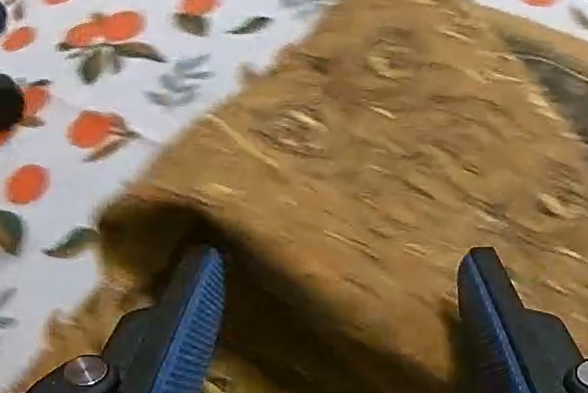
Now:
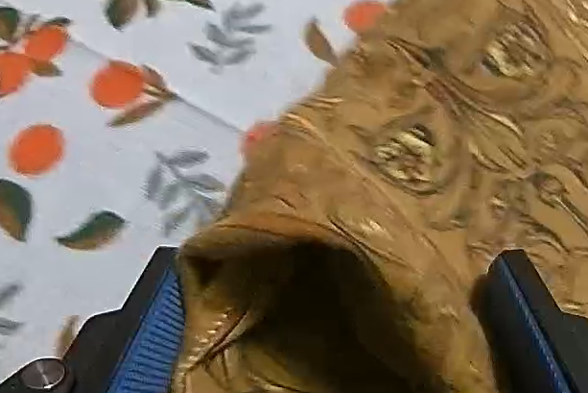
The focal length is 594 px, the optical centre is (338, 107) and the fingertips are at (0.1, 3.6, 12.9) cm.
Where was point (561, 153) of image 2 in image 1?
[433, 136]
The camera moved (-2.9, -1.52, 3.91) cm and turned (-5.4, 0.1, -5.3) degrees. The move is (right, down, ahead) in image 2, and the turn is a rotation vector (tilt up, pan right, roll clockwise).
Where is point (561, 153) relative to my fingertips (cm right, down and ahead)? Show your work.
Same point in image 1: (433, 136)
Lens distortion: too large to triangulate
Depth by eye ≈ 14.3 cm
Right of the camera ≈ 5.7 cm
Down from the camera ≈ 1.2 cm
Offset = (right, down, depth) - fingertips = (5.7, 1.2, 14.3) - (0.1, 3.6, 12.9) = (5.6, -2.4, 1.4) cm
Between the fingers? no
